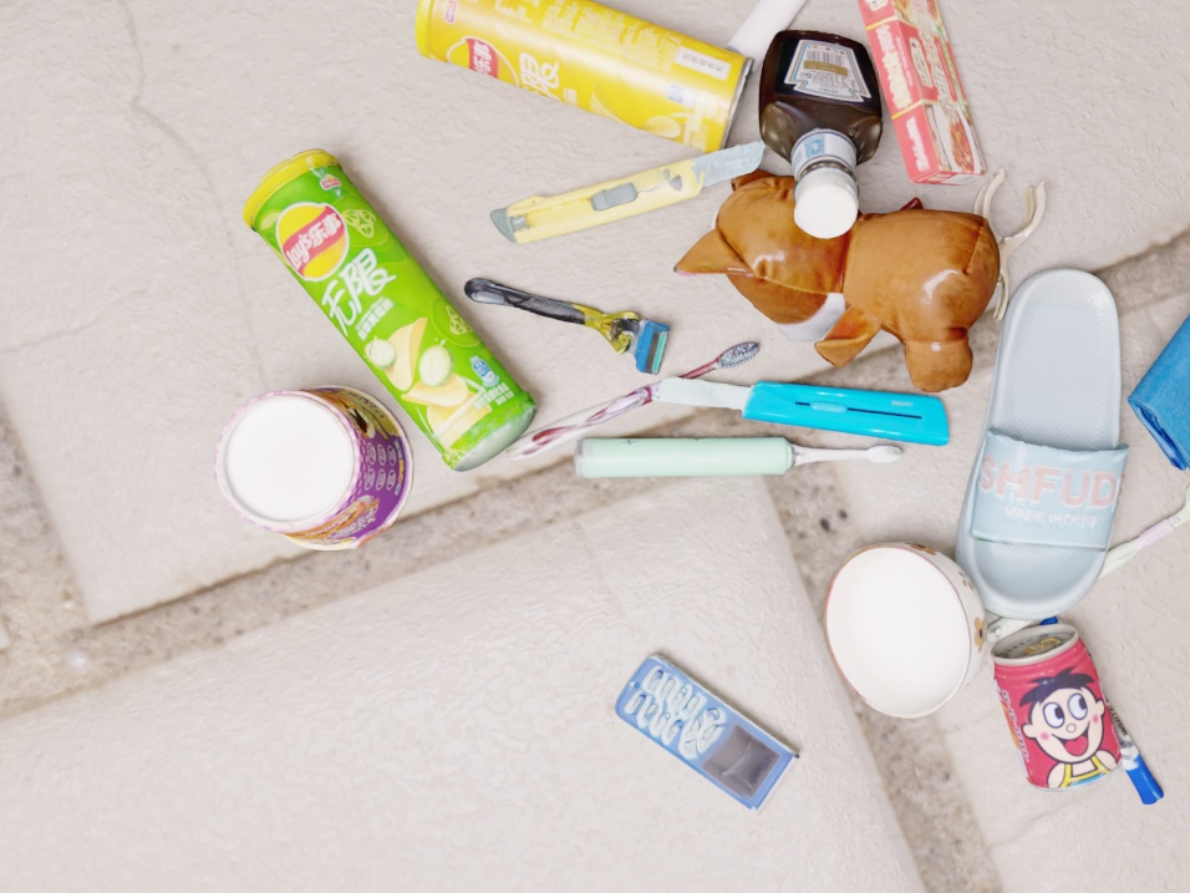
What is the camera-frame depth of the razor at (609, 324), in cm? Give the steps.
Edge pixels: (466, 281), (664, 353)
True size across the line of sight ≈ 14.2 cm
Size in pixels = √((664 − 466)² + (353 − 281)²) = 211 px
Focal length ≈ 1140 px
Distance from the camera = focal length × true size / size in pixels = 1140 × 14.2 / 211 = 76.7 cm
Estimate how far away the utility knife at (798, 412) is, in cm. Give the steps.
Edge pixels: (656, 389), (948, 423)
True size across the line of sight ≈ 20.1 cm
Size in pixels = √((948 − 656)² + (423 − 389)²) = 294 px
Distance from the camera = focal length × true size / size in pixels = 1140 × 20.1 / 294 = 77.9 cm
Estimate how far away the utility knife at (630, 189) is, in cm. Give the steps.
Edge pixels: (497, 229), (762, 162)
True size across the line of sight ≈ 18.3 cm
Size in pixels = √((762 − 497)² + (229 − 162)²) = 273 px
Distance from the camera = focal length × true size / size in pixels = 1140 × 18.3 / 273 = 76.4 cm
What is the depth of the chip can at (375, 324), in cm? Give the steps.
Edge pixels: (271, 168), (503, 449)
True size across the line of sight ≈ 23.6 cm
Size in pixels = √((503 − 271)² + (449 − 168)²) = 364 px
Distance from the camera = focal length × true size / size in pixels = 1140 × 23.6 / 364 = 73.9 cm
